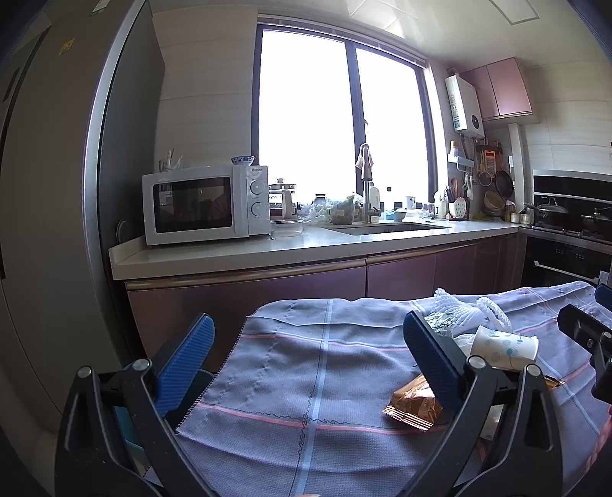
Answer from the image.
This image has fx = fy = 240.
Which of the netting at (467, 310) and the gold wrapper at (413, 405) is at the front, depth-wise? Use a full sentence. Weighing the netting at (467, 310) against the gold wrapper at (413, 405) for camera distance, the nearer is the gold wrapper.
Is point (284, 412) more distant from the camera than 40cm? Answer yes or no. no
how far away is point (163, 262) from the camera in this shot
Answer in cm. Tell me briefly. From the lens, point (163, 262) is about 53.2cm away.
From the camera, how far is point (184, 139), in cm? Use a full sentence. Relative to the camera, point (184, 139) sits at a depth of 96.7cm.
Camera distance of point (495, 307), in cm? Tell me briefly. Along the camera's viewing axis, point (495, 307) is 28.0cm out.
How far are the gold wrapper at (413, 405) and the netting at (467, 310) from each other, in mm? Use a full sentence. Going straight from the gold wrapper at (413, 405) to the netting at (467, 310) covers 210mm.
